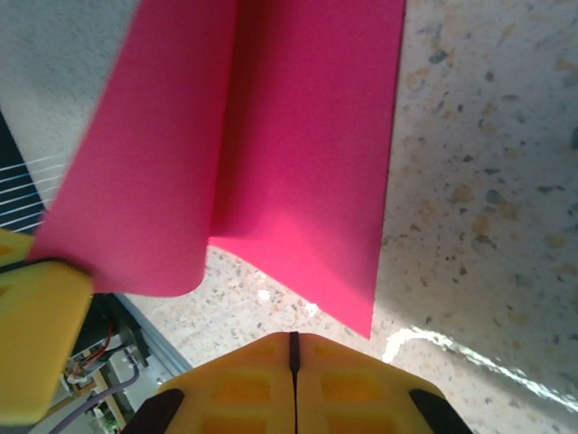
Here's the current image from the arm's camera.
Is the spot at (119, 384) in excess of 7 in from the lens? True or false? true
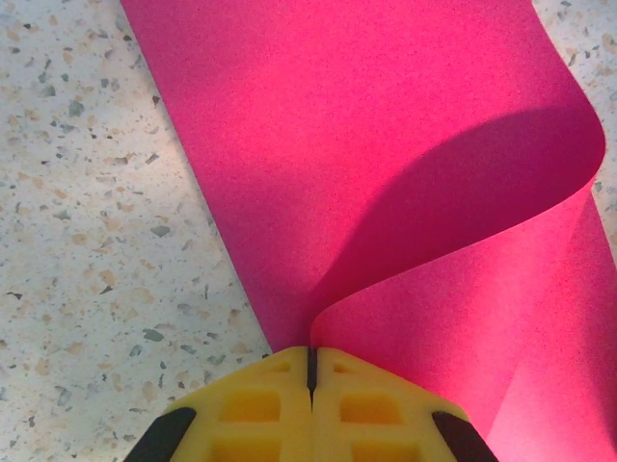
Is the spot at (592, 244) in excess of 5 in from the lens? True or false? false
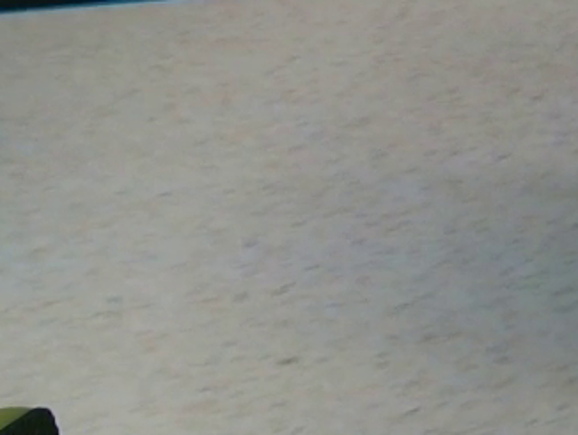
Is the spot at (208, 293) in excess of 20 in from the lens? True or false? false
